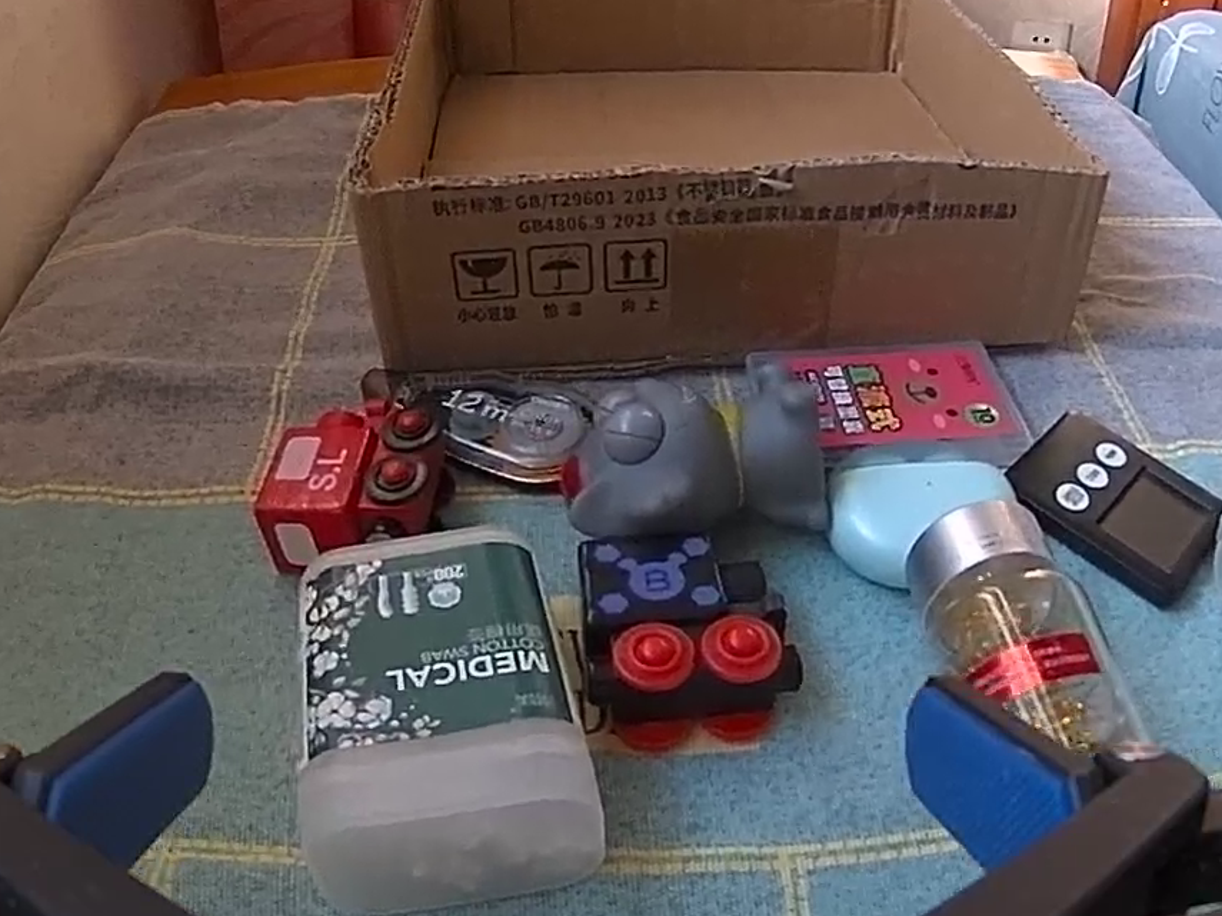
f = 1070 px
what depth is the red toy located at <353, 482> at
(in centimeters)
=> about 29.8 centimeters
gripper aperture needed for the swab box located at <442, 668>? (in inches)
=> about 2.4 inches
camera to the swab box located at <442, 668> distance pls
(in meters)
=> about 0.232 meters
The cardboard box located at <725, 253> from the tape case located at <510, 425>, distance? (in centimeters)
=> about 8.8 centimeters
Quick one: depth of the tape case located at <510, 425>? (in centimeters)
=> about 33.8 centimeters
